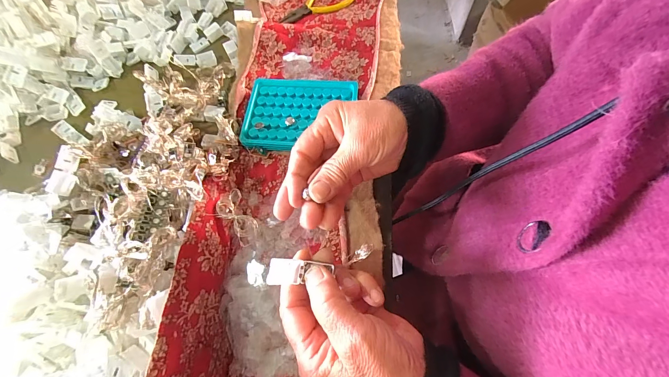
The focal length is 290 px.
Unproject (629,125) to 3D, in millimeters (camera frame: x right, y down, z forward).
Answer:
(142, -31, 140)

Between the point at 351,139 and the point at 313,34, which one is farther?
the point at 313,34

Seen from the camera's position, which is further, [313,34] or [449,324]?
[313,34]

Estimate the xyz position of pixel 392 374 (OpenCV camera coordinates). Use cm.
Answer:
(3.7, 11.8, 18.4)

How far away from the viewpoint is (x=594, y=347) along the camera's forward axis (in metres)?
0.17

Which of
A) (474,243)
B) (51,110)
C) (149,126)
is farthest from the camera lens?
(51,110)

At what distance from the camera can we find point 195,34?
441mm

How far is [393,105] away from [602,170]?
0.456 ft

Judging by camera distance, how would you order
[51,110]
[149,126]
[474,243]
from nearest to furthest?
[474,243] → [149,126] → [51,110]

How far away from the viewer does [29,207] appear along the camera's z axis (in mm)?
318

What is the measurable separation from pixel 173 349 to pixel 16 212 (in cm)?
26.4

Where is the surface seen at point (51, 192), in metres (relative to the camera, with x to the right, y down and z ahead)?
(-0.310, 0.004, 0.318)

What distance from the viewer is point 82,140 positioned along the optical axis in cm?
38.2

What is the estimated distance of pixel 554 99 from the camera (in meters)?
0.24

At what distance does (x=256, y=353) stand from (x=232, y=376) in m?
0.03

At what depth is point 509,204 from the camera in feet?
0.87

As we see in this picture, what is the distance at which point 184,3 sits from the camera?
466 mm

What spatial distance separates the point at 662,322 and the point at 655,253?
3.6 cm

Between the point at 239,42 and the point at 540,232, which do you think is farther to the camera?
the point at 239,42

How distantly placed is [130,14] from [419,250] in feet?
1.77

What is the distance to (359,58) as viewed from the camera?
15.84 inches

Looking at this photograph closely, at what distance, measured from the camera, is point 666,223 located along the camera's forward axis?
0.15 m

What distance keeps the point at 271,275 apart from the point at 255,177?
152mm
